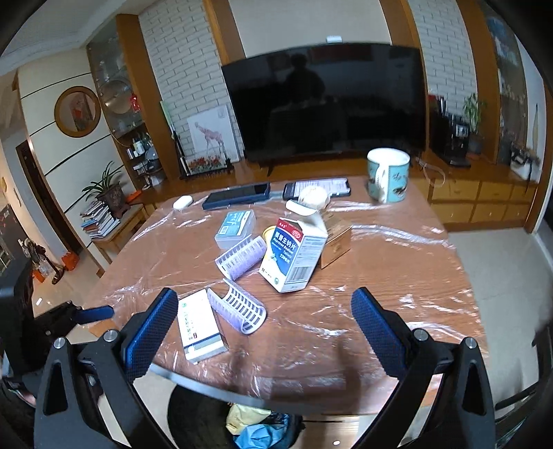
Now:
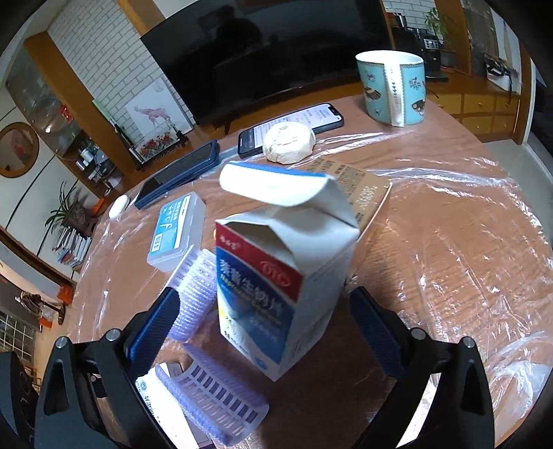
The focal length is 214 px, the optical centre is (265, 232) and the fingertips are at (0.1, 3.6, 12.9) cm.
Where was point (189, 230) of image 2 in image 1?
[247, 229]
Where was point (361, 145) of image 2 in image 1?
[354, 210]
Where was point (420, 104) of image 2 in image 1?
[399, 190]
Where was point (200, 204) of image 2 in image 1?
[254, 218]
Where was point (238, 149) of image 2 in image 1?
[283, 193]
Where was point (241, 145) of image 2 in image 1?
[285, 192]
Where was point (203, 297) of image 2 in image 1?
[249, 260]
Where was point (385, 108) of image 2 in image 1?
[376, 190]
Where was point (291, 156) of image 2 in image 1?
[312, 206]
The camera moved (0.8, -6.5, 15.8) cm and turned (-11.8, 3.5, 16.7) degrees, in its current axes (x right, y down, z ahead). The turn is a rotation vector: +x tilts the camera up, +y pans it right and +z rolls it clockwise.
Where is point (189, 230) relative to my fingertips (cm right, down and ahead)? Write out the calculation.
Same point in image 1: (247, 229)
Lens distortion: small
Without the rotation = (247, 229) rotated by (11.8, -3.5, -16.7) degrees = (227, 192)
Parallax in x = 227 − 189 = 38 px
Pixels from centre = 227 − 265 = -38 px
Depth = (focal length × move right − pixels from centre × move ahead) / parallax = (214 × 0.8 − (-38) × 15.8) / 38 = (171.2 − (-600.4)) / 38 = 771.6 / 38 = 20.3 cm
Right of the camera ≈ -7.6 cm
Down from the camera ≈ -0.2 cm
Offset = (right, down, depth) − fingertips = (-7.6, -0.2, 20.3) − (0.1, 3.6, 12.9) = (-7.7, -3.8, 7.4) cm
Would closing now pinch that exact spot? no
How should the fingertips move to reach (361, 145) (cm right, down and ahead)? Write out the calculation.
Same point in image 1: (354, 210)
Lens distortion: too large to triangulate
Depth by eye ≈ 19.9 cm
Right of the camera ≈ 10.3 cm
Down from the camera ≈ -9.4 cm
Offset = (right, down, depth) − fingertips = (10.3, -9.4, 19.9) − (0.1, 3.6, 12.9) = (10.2, -13.0, 7.0) cm
Would closing now pinch that exact spot? no
